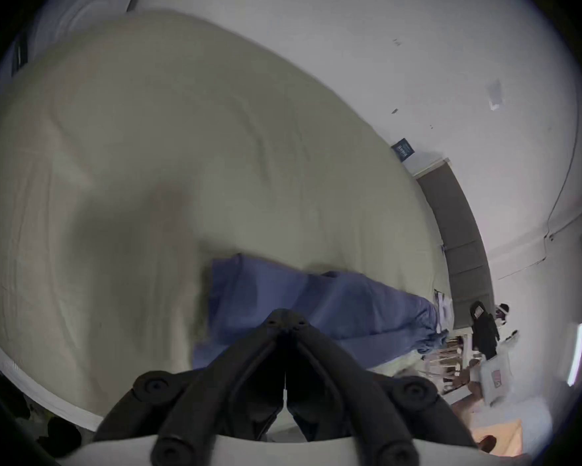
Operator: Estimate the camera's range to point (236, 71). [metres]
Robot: It's about 0.306 m away.
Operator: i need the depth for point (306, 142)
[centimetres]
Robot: Somewhere near 33.9 cm.
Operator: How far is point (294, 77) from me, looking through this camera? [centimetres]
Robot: Somewhere near 51.9 cm.
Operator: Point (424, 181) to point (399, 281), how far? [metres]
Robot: The distance is about 1.181 m.
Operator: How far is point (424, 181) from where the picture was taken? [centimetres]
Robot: I'd estimate 115.8 cm.
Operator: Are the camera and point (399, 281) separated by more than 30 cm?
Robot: Yes
